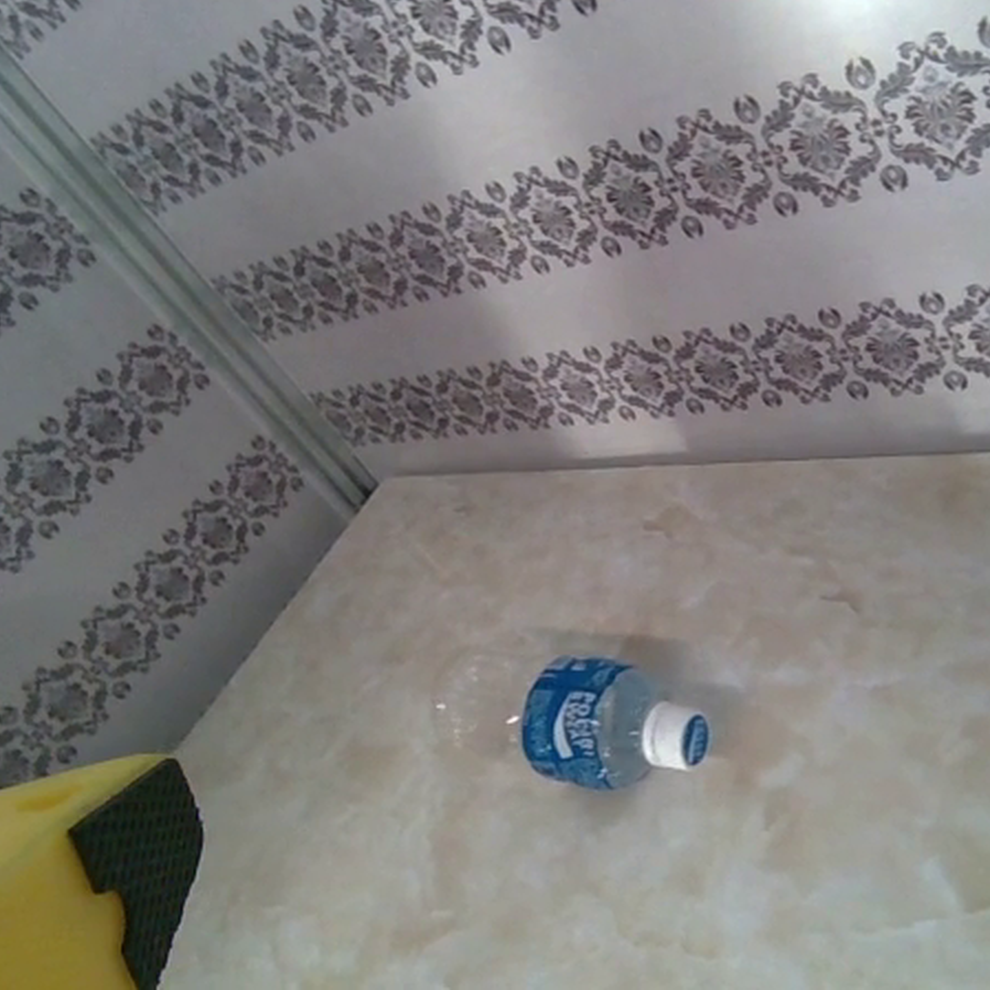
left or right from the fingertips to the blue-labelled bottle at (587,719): Left
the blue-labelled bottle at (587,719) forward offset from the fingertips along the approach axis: 0.27 metres
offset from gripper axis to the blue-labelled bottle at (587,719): Left 0.01 metres; down 0.23 metres
